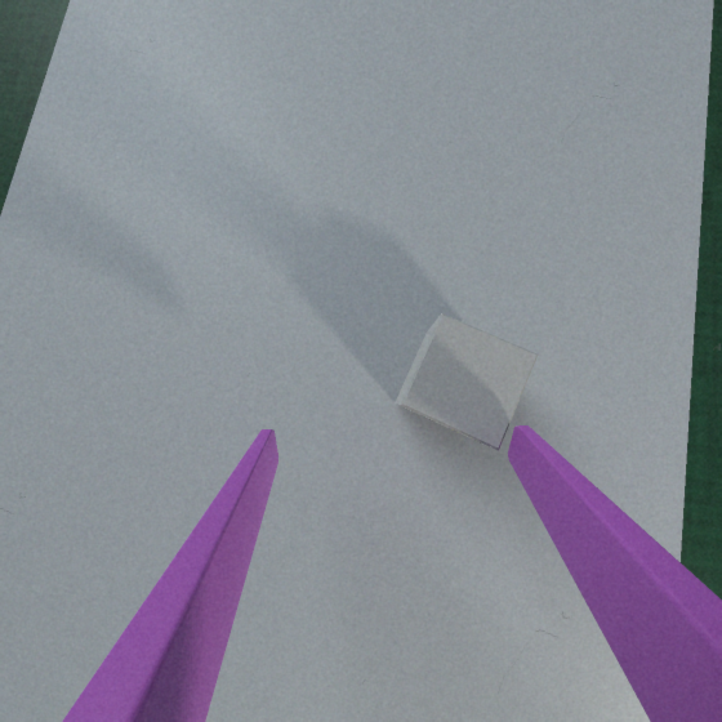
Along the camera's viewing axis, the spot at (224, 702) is 119 mm out.
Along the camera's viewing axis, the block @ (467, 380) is 96 mm out.
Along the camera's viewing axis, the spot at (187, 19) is 158 mm out.
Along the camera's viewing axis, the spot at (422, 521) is 123 mm out.
